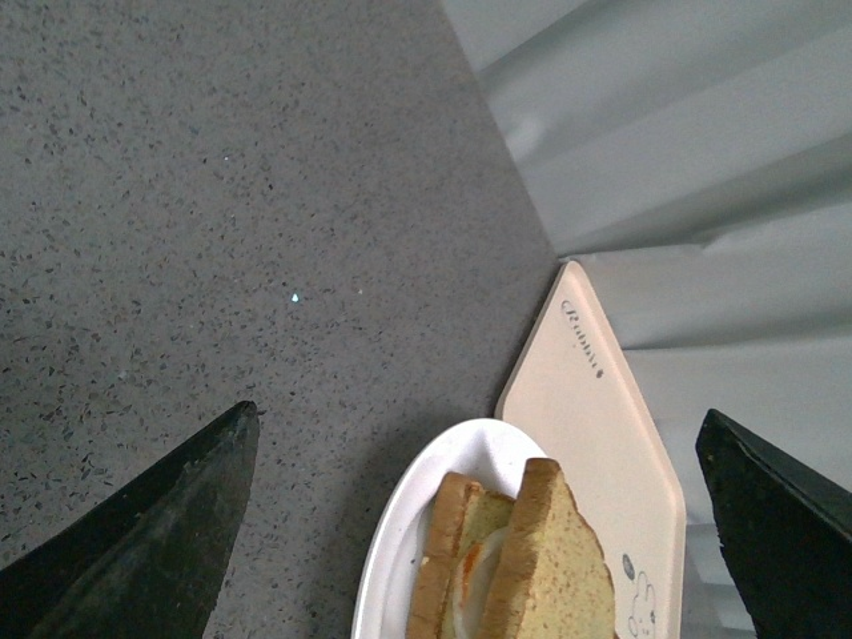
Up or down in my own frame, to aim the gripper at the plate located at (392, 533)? You'd move down.
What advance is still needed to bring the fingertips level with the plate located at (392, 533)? The plate located at (392, 533) is 0.085 m ahead.
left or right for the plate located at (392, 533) The answer is left.
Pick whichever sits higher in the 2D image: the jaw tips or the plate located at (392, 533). In the 2D image, the jaw tips appear higher than the plate located at (392, 533).
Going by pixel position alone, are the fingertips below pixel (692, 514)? No.
